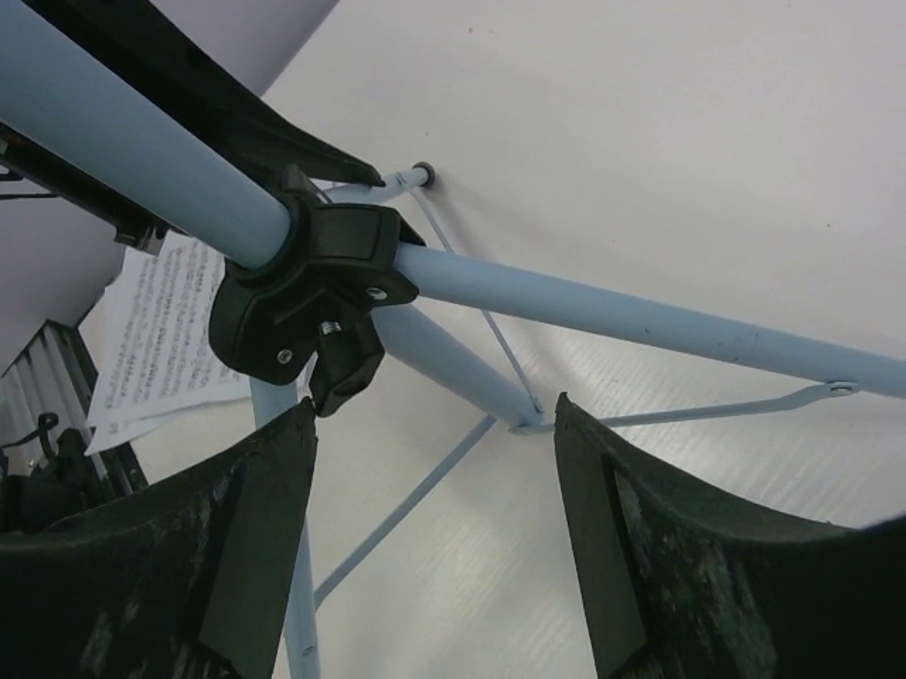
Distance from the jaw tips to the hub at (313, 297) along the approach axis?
2.0 centimeters

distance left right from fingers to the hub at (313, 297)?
Left by 3.1 centimeters

